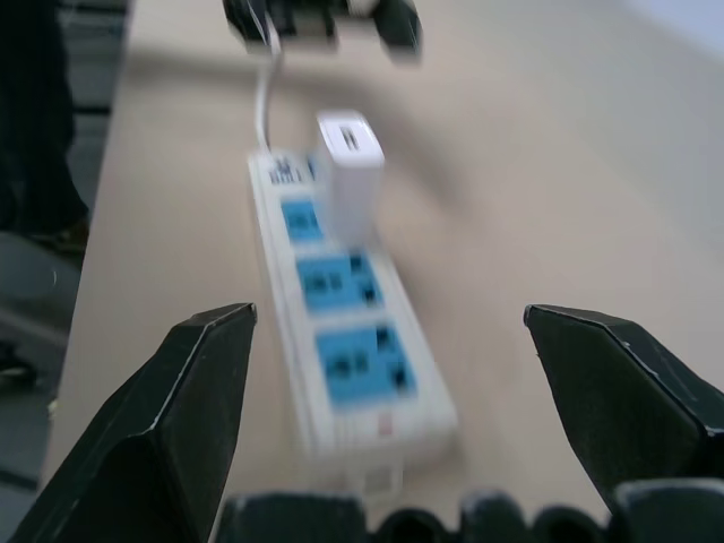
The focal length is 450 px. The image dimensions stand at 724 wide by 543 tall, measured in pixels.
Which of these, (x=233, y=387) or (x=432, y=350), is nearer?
(x=233, y=387)

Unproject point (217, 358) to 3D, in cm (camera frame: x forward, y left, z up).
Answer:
(7.7, 2.4, -1.5)

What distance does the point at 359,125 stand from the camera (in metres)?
0.20

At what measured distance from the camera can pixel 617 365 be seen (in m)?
0.07

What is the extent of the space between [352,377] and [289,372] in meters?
0.03

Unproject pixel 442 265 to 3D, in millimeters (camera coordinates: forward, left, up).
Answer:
(254, -49, 3)

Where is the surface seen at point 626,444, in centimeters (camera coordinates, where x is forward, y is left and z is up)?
(7.1, -4.4, -2.8)

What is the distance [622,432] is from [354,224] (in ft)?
0.50

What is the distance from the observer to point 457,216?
28.8cm

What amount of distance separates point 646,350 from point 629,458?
1.8 centimetres

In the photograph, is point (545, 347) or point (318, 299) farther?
point (318, 299)

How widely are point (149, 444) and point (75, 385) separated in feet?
0.50

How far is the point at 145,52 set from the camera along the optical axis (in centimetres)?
41.5

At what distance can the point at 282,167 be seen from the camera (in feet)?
0.81

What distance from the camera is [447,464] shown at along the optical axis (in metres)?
0.18

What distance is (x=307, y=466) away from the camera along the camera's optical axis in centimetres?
16.7

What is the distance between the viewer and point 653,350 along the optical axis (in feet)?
0.23

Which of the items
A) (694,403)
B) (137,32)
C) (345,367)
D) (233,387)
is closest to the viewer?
(694,403)

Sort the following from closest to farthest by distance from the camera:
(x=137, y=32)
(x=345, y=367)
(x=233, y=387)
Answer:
(x=233, y=387)
(x=345, y=367)
(x=137, y=32)

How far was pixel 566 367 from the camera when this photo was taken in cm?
8.5

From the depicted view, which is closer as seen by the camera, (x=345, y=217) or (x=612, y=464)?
(x=612, y=464)

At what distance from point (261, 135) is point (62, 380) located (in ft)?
0.66

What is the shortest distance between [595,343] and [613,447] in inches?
0.69
